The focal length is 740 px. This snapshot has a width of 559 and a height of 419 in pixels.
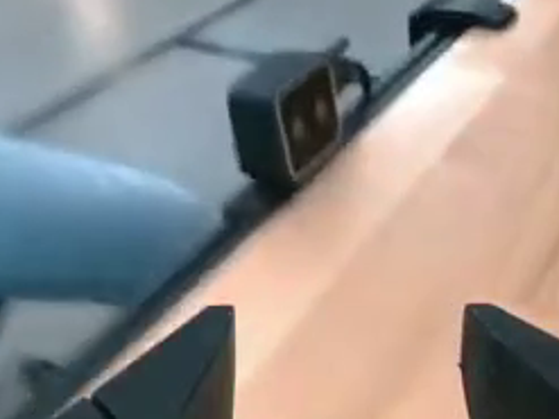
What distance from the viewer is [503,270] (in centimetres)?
27.4

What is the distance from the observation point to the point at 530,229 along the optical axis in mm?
291

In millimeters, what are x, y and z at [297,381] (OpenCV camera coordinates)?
(6, 57, 244)

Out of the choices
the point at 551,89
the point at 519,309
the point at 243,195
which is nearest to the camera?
the point at 519,309

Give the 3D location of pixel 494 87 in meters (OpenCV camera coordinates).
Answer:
(0.114, -0.065, 0.387)

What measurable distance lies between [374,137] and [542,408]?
0.29m

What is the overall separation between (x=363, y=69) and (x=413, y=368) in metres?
0.19

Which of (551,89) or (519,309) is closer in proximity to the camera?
(519,309)

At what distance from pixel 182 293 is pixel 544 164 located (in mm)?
169

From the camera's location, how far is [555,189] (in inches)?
12.21

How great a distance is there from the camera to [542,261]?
276 millimetres

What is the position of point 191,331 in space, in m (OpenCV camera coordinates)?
(-0.011, 0.016, 0.094)

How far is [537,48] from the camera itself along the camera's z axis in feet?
1.37

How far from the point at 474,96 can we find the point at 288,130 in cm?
12.3

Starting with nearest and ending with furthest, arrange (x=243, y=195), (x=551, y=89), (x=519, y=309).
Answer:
(x=519, y=309)
(x=243, y=195)
(x=551, y=89)

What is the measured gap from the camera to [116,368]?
0.26m

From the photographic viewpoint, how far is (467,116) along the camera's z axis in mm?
365

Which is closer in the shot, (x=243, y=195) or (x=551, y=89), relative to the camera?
(x=243, y=195)

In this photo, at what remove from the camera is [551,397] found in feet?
0.25

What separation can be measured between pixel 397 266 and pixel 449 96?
0.14 meters

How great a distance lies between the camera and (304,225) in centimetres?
31.2

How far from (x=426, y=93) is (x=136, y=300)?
194 mm
